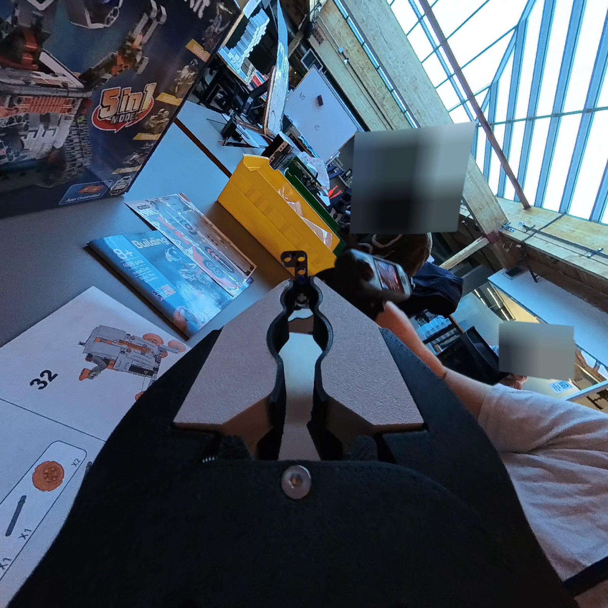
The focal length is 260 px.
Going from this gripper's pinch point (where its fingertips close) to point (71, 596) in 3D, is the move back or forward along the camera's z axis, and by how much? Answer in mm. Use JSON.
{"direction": "back", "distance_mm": 115}

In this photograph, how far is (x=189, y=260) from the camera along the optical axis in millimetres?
326

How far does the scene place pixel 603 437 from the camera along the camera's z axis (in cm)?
30.8

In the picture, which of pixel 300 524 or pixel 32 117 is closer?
pixel 300 524

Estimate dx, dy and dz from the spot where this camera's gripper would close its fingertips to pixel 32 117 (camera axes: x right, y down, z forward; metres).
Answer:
(-0.157, -0.094, -0.005)

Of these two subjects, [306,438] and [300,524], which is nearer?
[300,524]

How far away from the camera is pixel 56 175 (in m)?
0.196

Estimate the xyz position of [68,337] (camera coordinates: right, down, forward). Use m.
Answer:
(-0.163, 0.023, 0.177)

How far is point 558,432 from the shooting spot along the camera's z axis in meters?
0.333

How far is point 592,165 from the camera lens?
4.644 metres

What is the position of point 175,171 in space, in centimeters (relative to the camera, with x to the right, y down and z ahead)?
(-22.7, -23.5, 45.1)

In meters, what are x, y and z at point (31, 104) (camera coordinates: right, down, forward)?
(-0.152, -0.111, 0.142)

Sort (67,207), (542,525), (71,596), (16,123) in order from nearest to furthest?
1. (71,596)
2. (16,123)
3. (67,207)
4. (542,525)

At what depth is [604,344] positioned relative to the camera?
4151 millimetres

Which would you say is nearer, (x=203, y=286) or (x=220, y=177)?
(x=203, y=286)

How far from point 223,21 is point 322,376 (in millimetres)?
306

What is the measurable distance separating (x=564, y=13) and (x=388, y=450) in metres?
7.659

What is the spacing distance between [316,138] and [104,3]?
3.947m

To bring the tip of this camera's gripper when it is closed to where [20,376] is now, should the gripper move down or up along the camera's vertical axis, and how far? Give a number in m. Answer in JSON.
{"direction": "down", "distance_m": 0.056}

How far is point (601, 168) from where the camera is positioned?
14.862 feet

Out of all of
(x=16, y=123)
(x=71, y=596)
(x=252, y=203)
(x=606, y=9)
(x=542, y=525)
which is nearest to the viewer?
(x=71, y=596)

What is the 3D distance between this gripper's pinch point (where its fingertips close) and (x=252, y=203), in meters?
0.403

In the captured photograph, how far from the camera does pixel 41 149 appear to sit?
167mm

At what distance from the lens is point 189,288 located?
293mm

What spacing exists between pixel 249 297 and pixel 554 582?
36.7cm

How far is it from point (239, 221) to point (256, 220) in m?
0.037

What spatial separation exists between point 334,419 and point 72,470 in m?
0.161
